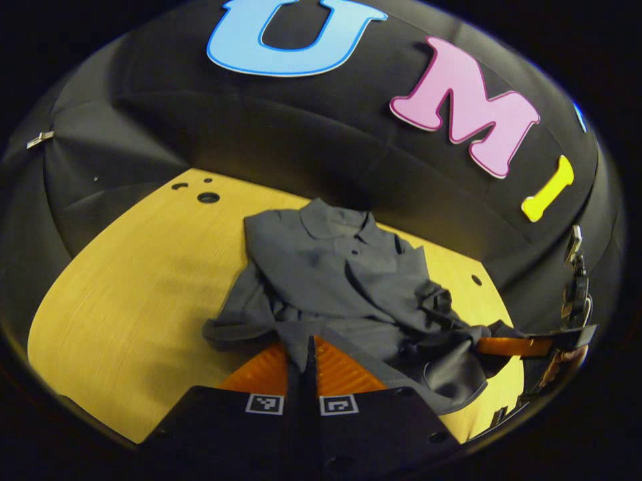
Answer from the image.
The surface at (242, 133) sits 0.407 m from the camera.
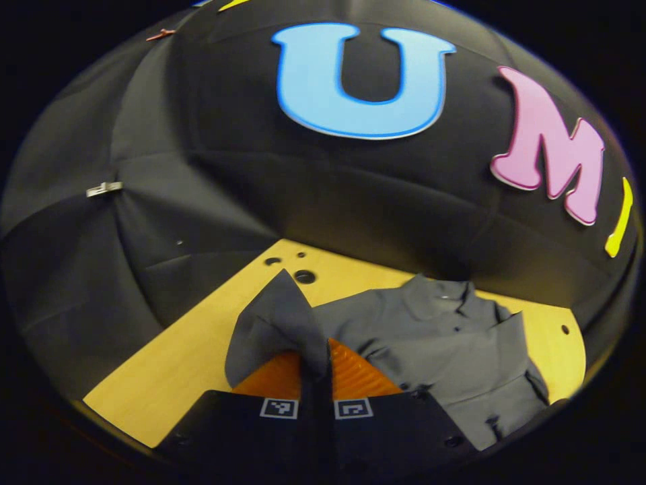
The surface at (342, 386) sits 0.079 m from the camera.
